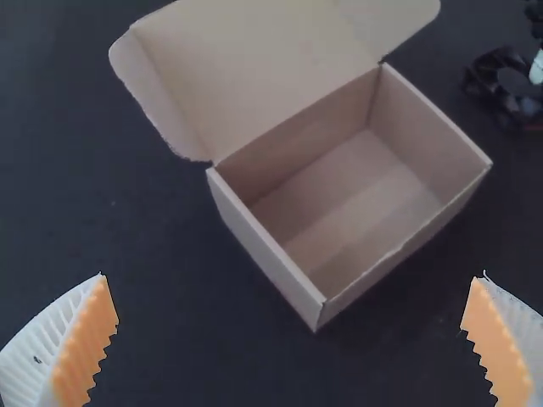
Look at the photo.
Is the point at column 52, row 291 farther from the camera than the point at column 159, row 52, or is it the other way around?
the point at column 52, row 291
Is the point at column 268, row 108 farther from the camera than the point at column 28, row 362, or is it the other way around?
the point at column 268, row 108
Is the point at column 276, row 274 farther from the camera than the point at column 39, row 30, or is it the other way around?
the point at column 39, row 30
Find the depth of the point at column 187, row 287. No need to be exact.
about 376mm
